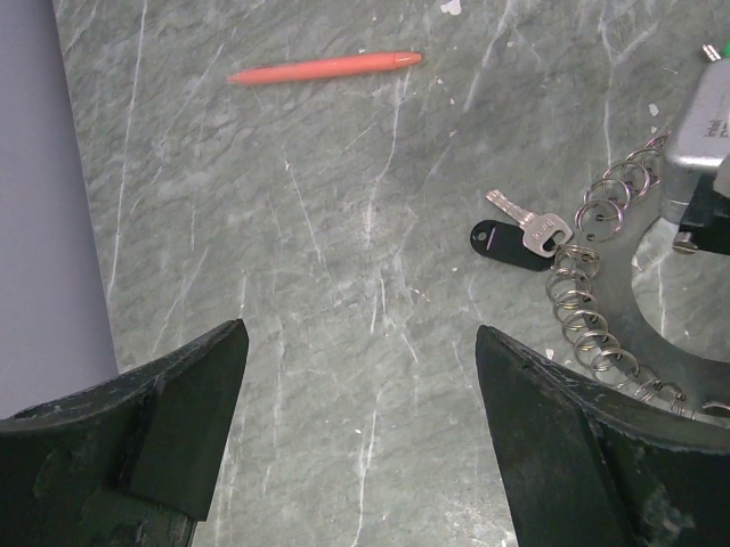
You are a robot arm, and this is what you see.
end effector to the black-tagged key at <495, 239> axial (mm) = 102
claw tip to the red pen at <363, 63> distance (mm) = 212
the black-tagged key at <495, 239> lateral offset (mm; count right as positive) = 73
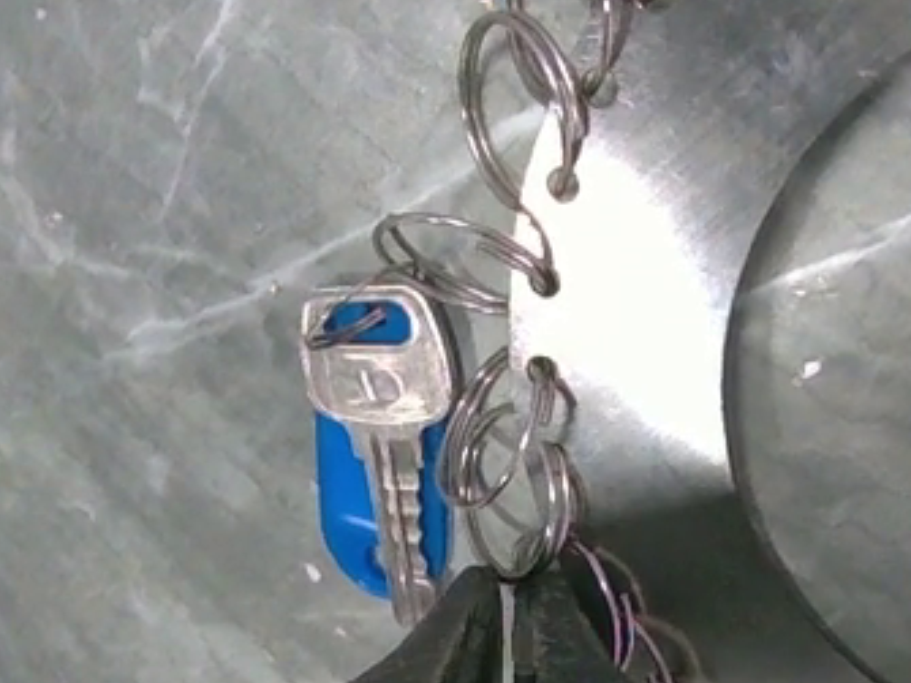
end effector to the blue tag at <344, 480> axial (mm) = 16
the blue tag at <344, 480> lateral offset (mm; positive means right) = -28
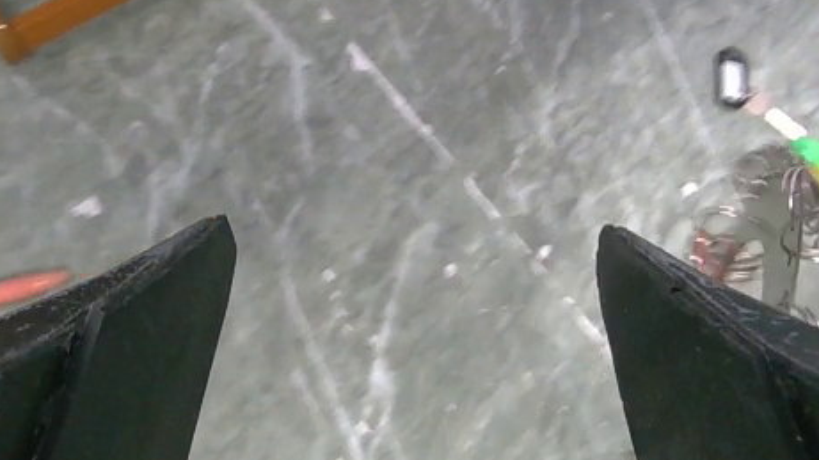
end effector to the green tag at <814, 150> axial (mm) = 229
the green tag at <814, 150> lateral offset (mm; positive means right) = 268
